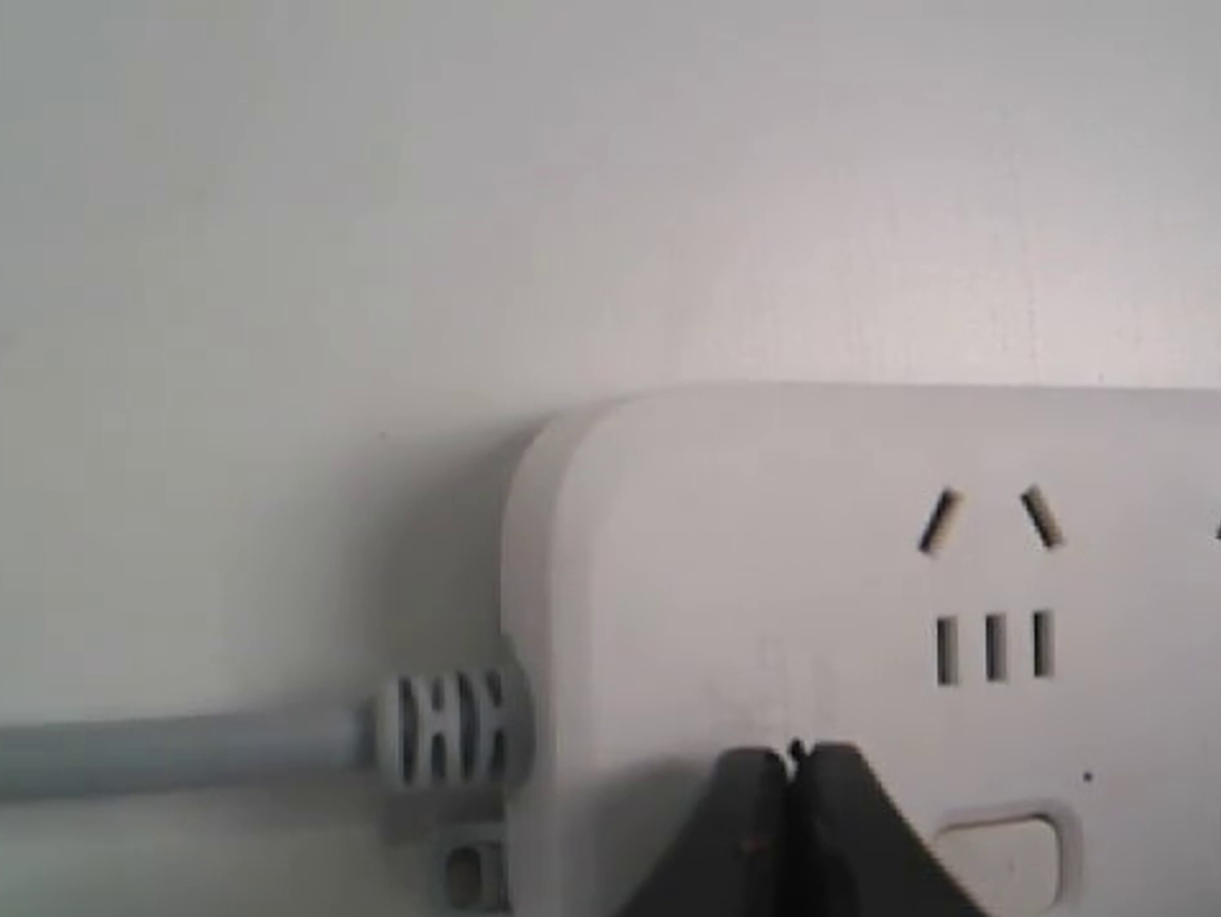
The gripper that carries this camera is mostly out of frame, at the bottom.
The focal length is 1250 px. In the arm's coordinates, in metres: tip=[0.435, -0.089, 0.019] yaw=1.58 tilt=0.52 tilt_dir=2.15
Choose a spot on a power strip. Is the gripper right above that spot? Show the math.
Power strip: pixel (1219, 675)
Where the gripper would land: (651, 789)
Error right in the picture ≈ 0.062 m
Error up in the picture ≈ 0.014 m
Picture right, in the arm's axes = (cos(yaw), sin(yaw)) = (cos(1.58), sin(1.58)) = (-0.009, 1.000)
Picture up, in the arm's axes = (-sin(yaw), cos(yaw)) = (-1.000, -0.009)
Move = error right · picture right + error up · picture up = 0.062 · (-0.009, 1.000) + 0.014 · (-1.000, -0.009) = (-0.015, 0.062) m
New position = tip + move = (0.435, -0.089) + (-0.015, 0.062) = (0.420, -0.027) m
Distance to move = √((-0.015)² + 0.062²) = 0.064 m
Lined up (within 0.02 m)? 0.064 ≥ 0.02, so no
